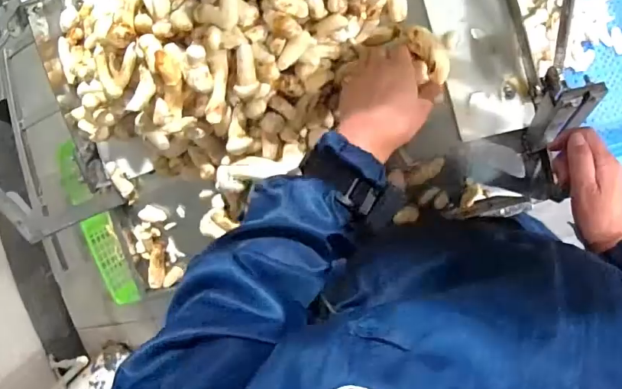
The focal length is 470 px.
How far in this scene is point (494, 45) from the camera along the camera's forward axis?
1.655 ft

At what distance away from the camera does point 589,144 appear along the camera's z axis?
395mm

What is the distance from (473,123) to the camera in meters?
0.524

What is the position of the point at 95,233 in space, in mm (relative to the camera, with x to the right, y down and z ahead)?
(-430, 72, 856)

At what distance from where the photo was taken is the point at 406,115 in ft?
1.451

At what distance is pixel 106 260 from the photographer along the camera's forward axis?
2.809 ft

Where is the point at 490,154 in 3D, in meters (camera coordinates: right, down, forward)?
(0.218, -0.049, 0.545)

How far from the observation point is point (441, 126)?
540 mm

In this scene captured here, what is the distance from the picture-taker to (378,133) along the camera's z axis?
0.424 metres

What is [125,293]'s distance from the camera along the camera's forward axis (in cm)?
84.4

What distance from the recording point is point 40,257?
5.192 feet

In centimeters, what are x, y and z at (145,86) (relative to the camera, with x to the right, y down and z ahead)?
(-18.3, -11.5, 48.1)
